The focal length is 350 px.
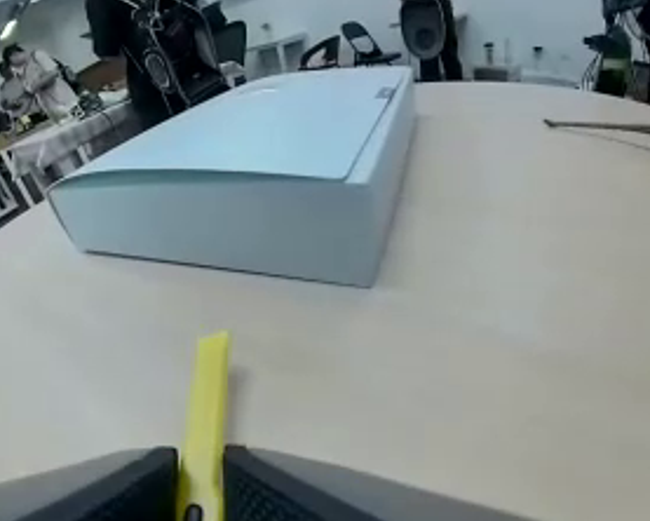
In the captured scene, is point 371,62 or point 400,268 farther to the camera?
point 371,62

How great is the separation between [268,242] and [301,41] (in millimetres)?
5050

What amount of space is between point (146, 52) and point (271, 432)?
1.49m

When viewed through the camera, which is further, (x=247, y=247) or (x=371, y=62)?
(x=371, y=62)

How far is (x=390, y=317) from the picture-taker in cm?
17.3

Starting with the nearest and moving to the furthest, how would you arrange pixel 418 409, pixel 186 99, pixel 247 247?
1. pixel 418 409
2. pixel 247 247
3. pixel 186 99

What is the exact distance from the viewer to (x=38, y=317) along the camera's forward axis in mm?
189

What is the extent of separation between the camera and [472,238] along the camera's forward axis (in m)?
0.22

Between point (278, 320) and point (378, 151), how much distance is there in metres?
0.10

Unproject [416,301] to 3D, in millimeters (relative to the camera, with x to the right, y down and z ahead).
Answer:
(45, 20, 180)

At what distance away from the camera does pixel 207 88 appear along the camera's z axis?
53.82 inches

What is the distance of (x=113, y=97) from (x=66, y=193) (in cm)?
179.1

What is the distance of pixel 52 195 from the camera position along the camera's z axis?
0.687 feet

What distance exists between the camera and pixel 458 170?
29.9cm

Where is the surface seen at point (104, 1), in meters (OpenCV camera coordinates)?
(-0.772, -1.046, 1.017)

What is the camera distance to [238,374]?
150mm

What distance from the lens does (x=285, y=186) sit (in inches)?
6.54
